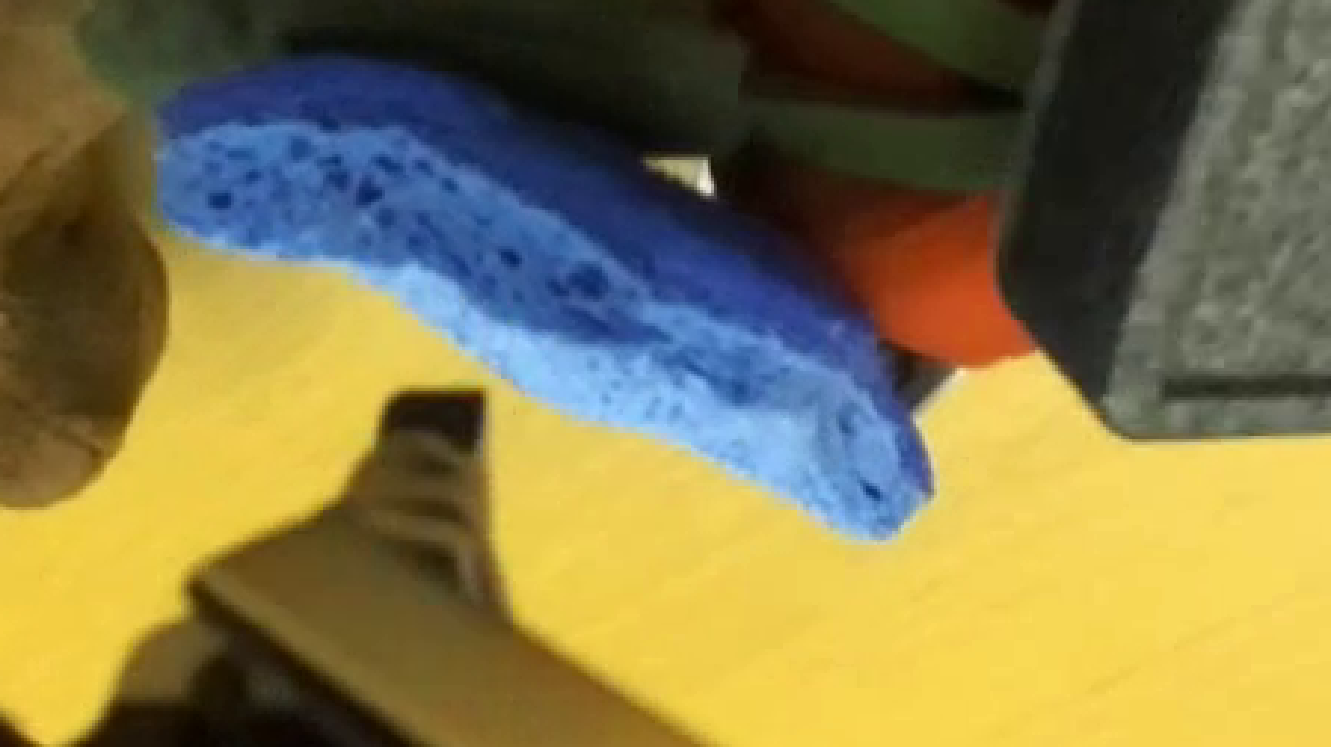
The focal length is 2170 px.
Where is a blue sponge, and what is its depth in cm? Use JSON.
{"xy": [345, 164], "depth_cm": 22.7}
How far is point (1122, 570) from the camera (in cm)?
41.1
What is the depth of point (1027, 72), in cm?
23.1
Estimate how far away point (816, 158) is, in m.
0.239
